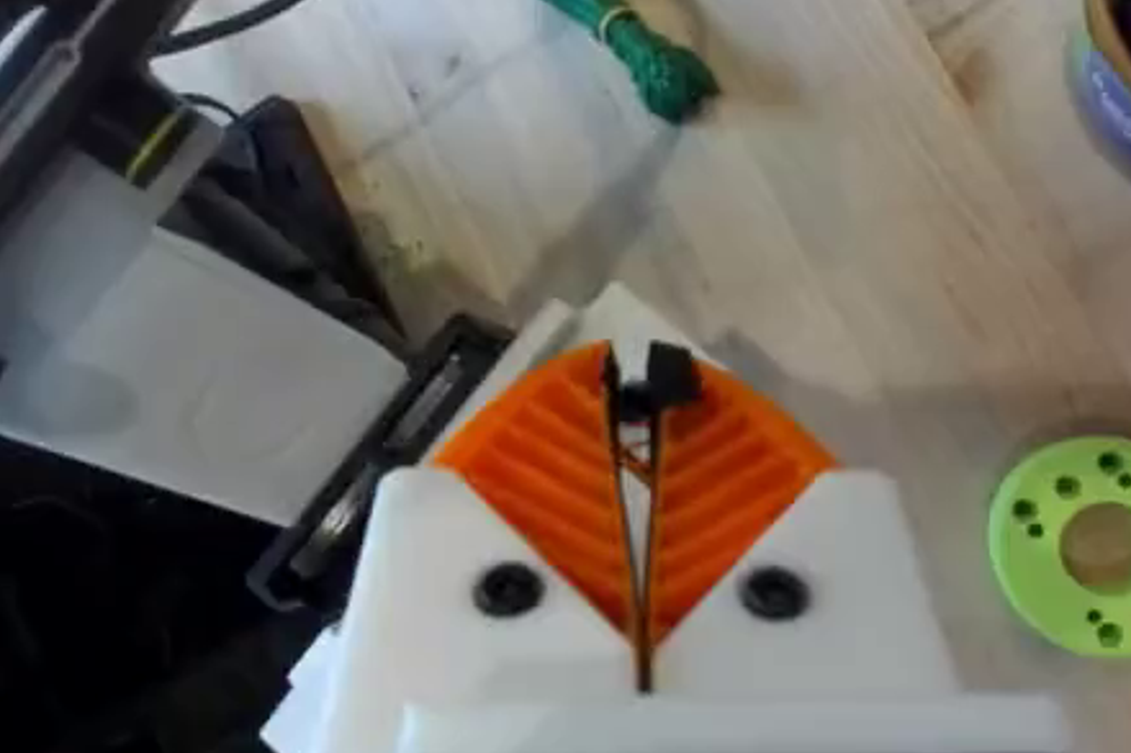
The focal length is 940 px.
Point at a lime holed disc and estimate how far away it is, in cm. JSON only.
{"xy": [1119, 610], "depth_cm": 37.4}
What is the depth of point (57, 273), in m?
0.187
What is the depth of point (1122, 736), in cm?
38.8
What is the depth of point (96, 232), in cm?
18.6
